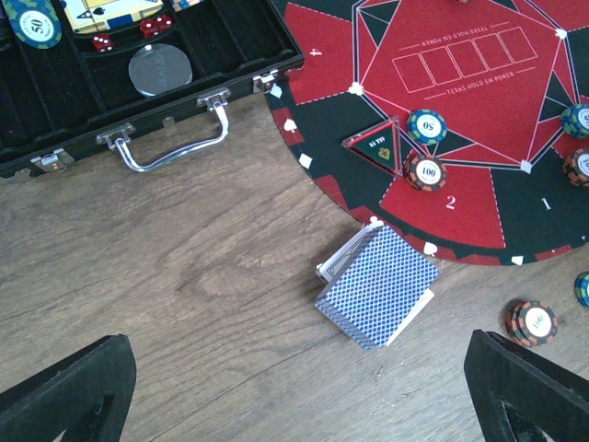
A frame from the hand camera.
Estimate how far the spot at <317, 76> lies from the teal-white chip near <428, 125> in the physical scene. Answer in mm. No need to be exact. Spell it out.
One hundred thirty-one millimetres
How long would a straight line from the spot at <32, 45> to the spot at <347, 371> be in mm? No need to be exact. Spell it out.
Four hundred twenty-nine millimetres
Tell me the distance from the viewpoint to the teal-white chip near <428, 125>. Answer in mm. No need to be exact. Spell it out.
Three hundred eighty-one millimetres
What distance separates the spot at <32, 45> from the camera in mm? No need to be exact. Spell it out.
Three hundred forty-six millimetres
